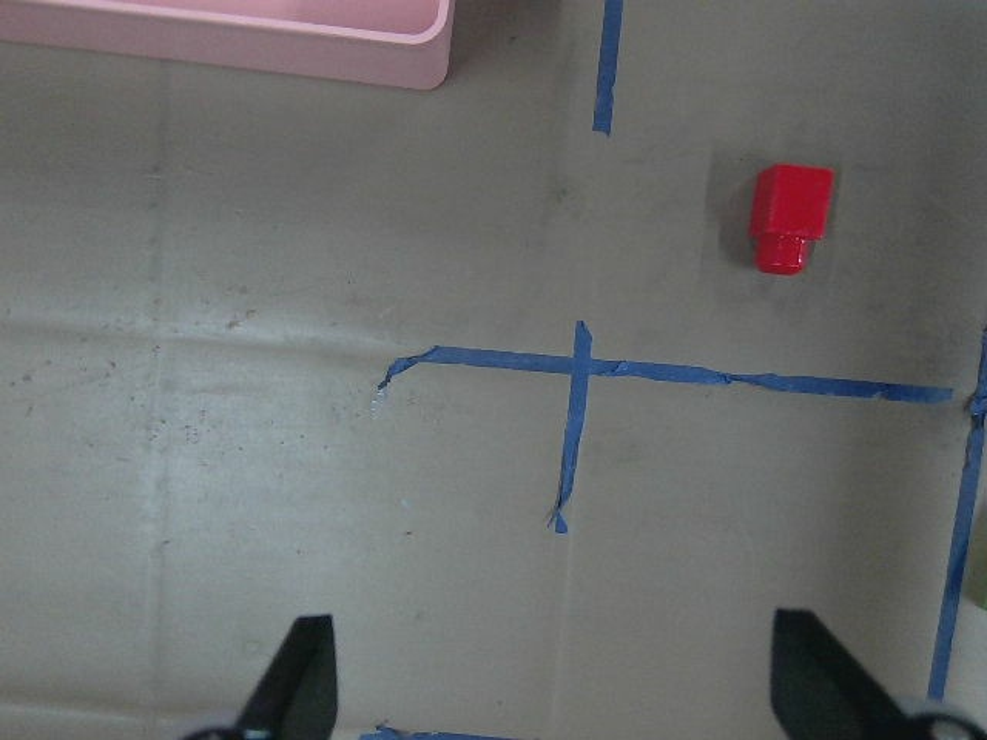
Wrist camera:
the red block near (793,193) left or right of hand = right
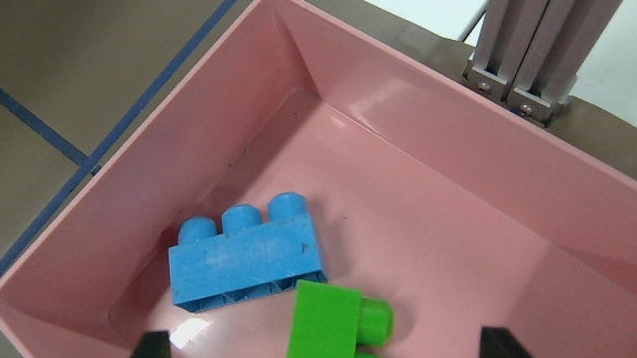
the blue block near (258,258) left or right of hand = left
